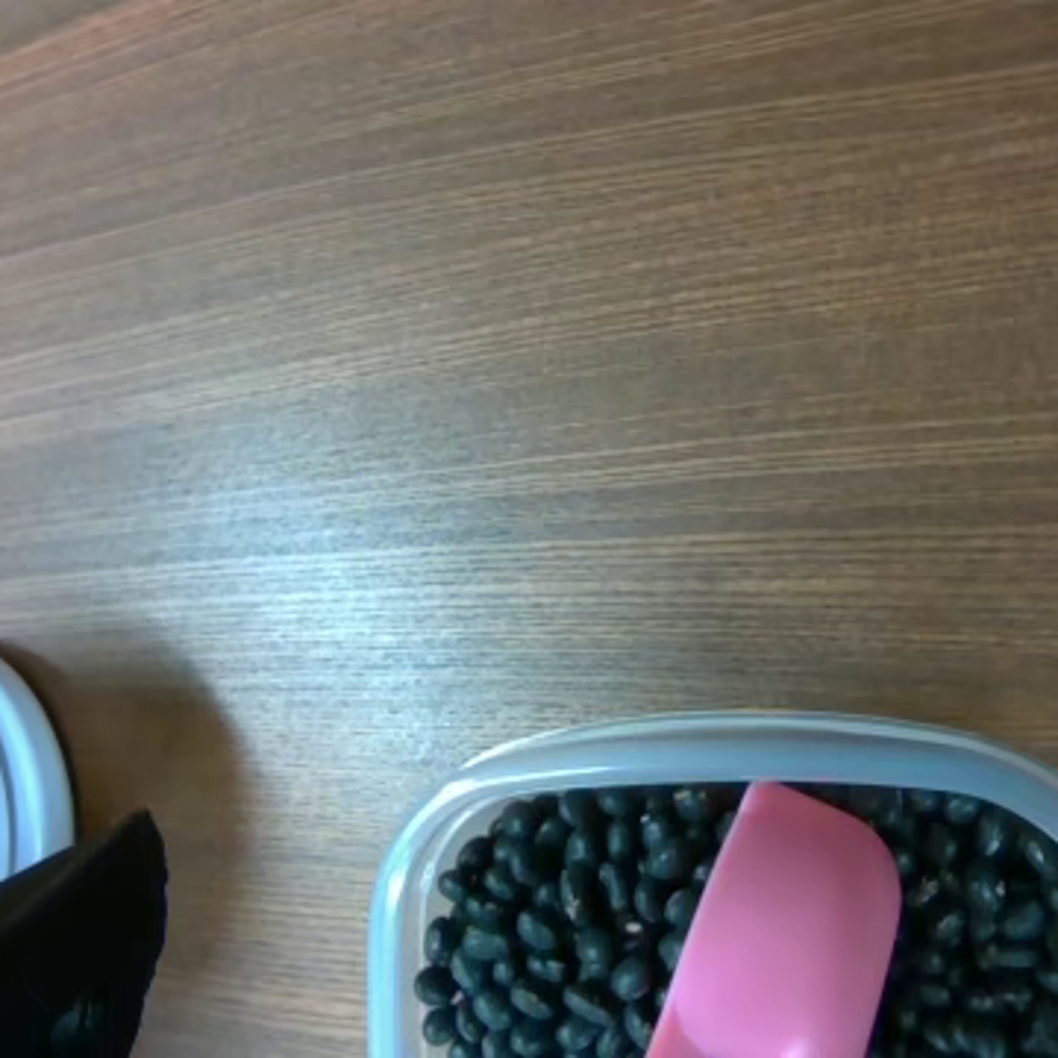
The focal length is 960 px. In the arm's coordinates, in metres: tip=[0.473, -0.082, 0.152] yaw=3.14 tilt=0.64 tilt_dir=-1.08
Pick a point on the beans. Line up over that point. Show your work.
Beans: at (551, 897)
Going straight down, the gripper lands at: (790, 770)
Gap right in the image ~ -0.053 m
Gap up in the image ~ -0.030 m
Image right, in the arm's axes = (cos(yaw), sin(yaw)) = (cos(3.14), sin(3.14)) = (-1.000, 0.002)
Image up, in the arm's axes = (-sin(yaw), cos(yaw)) = (-0.002, -1.000)
Move = gap right * image right + gap up * image up = -0.053 * (-1.000, 0.002) + (-0.030) * (-0.002, -1.000) = (0.053, 0.030) m
New position = tip + move = (0.473, -0.082) + (0.053, 0.030) = (0.526, -0.052) m
Distance to move = sqrt(0.053**2 + 0.030**2) = 0.061 m
Lined up before moving (within 0.02 m)? 0.061 >= 0.02, so no
